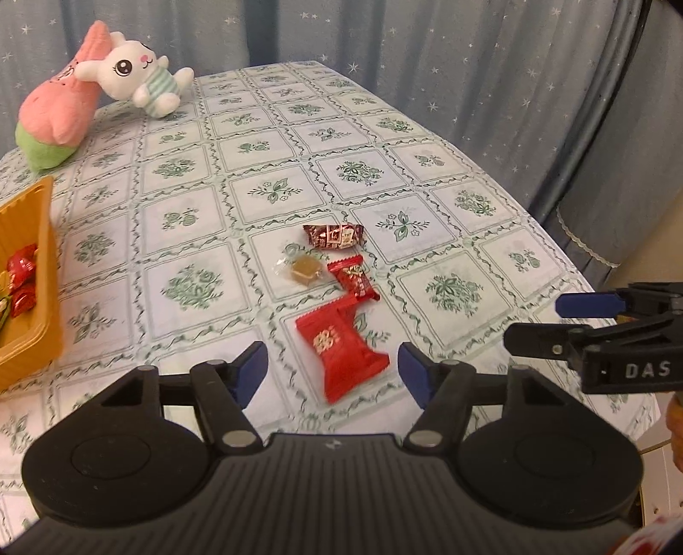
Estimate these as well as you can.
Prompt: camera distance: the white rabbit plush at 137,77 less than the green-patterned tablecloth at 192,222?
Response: no

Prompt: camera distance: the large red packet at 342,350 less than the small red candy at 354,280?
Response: yes

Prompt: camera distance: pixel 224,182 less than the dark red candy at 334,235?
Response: no

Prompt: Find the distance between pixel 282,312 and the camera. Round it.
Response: 24 centimeters

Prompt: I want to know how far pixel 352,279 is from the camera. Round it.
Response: 24 centimeters

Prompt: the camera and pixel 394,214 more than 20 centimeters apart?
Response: yes

